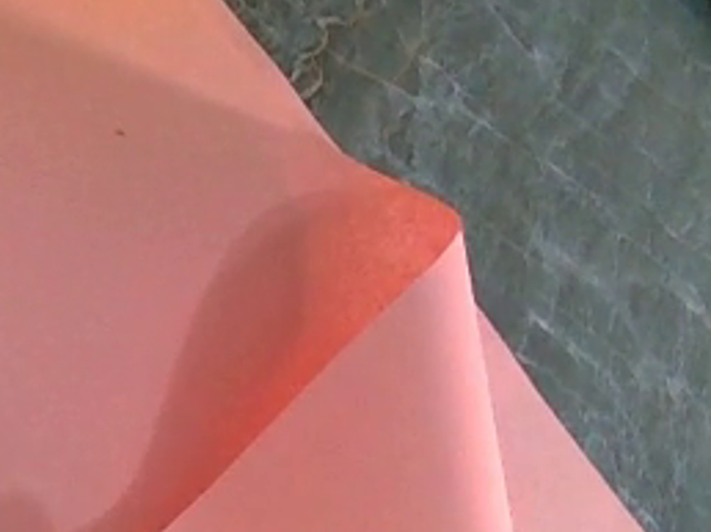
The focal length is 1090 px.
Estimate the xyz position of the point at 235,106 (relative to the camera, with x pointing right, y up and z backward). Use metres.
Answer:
(-0.016, 0.021, -0.140)

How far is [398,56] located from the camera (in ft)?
0.54

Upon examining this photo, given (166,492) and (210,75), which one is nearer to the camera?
(166,492)

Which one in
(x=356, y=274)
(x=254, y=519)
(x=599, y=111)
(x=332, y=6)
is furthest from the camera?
(x=599, y=111)

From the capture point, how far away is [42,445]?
106 mm

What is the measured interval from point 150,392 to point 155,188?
1.00 inches

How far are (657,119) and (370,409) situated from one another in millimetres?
103

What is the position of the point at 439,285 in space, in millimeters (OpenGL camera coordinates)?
(9, -2, -131)

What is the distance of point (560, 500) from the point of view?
0.486 feet

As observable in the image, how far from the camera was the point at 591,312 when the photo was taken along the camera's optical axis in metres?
0.17

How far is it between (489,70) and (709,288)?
0.169 feet

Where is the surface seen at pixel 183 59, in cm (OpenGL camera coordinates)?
(-2.2, 2.6, -13.8)

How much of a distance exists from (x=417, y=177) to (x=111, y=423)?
0.06 metres

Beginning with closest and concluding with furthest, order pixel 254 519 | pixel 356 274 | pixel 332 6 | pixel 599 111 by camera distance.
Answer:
1. pixel 254 519
2. pixel 356 274
3. pixel 332 6
4. pixel 599 111

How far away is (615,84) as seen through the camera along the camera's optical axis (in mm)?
196

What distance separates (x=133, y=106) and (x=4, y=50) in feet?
0.06

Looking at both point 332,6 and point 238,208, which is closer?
point 238,208

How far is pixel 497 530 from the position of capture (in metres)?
0.12

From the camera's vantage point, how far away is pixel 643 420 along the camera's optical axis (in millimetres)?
166

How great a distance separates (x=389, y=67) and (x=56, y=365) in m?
0.07

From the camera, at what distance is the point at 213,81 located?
0.457ft

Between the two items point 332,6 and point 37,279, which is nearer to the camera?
point 37,279

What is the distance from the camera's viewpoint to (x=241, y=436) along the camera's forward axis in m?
0.12
